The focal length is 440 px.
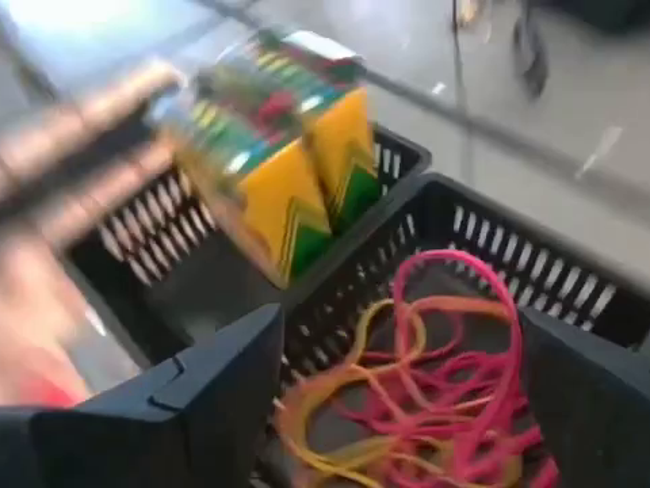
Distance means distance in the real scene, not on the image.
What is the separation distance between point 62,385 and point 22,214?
240 millimetres

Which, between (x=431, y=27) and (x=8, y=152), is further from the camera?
(x=431, y=27)

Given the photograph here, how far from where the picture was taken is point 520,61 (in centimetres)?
184.5

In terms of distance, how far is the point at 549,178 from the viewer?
1.460 meters

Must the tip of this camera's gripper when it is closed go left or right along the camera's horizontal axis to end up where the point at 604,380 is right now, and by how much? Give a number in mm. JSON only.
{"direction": "right", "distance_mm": 26}

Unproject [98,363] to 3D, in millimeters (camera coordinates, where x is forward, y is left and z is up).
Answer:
(398, 197, -105)

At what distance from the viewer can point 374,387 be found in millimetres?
192

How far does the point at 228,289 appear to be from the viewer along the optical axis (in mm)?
247

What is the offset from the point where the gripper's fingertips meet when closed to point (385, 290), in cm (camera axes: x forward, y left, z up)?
(10.4, -0.9, -0.4)

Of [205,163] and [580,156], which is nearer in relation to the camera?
[205,163]

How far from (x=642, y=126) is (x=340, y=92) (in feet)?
6.020

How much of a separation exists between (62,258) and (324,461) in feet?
0.493

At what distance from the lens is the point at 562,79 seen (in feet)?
5.790

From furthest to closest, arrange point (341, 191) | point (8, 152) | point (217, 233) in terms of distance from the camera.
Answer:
point (8, 152) > point (217, 233) > point (341, 191)

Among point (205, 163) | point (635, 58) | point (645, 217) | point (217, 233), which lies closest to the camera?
point (205, 163)

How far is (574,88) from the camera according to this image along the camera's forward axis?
1.716 m

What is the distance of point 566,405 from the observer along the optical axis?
7.9cm

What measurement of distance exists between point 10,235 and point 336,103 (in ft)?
1.644

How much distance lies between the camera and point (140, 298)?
0.820 ft

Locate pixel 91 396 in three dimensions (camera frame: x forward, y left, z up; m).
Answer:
(0.380, 0.194, -0.127)

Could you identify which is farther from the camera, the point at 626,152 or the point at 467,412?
the point at 626,152

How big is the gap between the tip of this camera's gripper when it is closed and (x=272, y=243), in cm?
8.7

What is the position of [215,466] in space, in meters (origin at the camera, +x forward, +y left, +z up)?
(0.072, 0.018, -0.036)

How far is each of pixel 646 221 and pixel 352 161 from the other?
4.865 ft

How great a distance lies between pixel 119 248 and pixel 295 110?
13.4cm

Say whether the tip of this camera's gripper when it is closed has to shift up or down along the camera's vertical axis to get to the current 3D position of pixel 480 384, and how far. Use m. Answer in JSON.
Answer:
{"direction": "down", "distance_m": 0.042}

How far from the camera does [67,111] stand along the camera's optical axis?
646 mm
